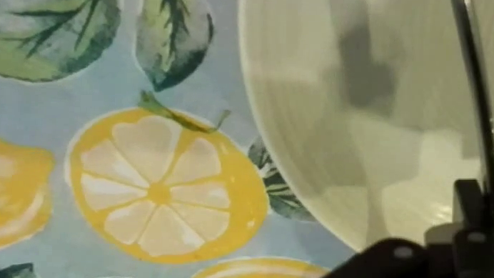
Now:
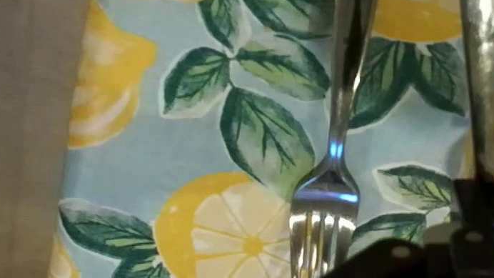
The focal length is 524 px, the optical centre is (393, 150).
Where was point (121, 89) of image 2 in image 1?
out of view
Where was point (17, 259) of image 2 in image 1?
out of view
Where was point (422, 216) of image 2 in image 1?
out of view
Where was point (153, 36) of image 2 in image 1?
out of view
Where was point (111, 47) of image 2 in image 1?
out of view
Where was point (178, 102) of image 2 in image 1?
out of view
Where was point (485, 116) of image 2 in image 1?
moved
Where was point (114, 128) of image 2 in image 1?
out of view
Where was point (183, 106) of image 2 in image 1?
out of view
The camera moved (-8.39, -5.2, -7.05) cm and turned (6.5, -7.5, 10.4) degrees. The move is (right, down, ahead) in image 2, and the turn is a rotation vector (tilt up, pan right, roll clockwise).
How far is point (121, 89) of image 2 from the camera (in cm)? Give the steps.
Match in image 1: out of view, so can't triangulate
Estimated depth ≈ 19.9 cm
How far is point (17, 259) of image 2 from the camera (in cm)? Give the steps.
Match in image 1: out of view, so can't triangulate
Estimated depth ≈ 109.8 cm
